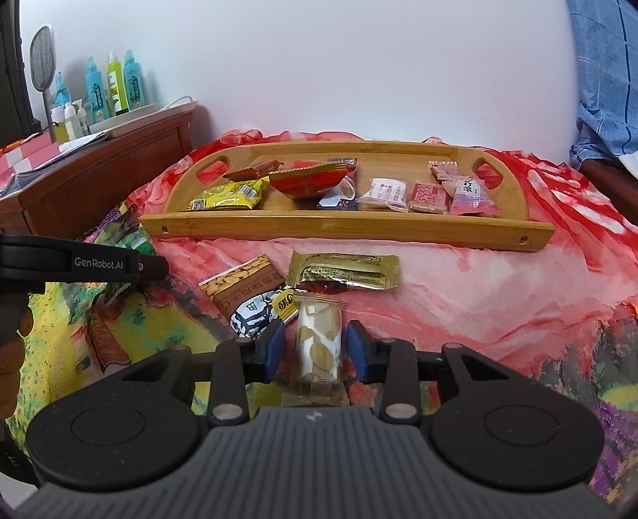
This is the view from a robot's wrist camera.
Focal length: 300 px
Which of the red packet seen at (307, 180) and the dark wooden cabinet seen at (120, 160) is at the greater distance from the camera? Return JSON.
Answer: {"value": "dark wooden cabinet"}
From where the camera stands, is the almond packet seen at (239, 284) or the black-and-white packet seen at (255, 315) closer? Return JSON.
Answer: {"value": "black-and-white packet"}
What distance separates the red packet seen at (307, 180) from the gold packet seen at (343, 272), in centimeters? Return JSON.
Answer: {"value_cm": 9.1}
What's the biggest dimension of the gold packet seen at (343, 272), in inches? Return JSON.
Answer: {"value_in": 3.0}
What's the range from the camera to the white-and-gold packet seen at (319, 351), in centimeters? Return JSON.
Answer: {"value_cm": 13.1}
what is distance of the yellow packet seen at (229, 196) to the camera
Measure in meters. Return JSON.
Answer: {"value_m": 0.270}
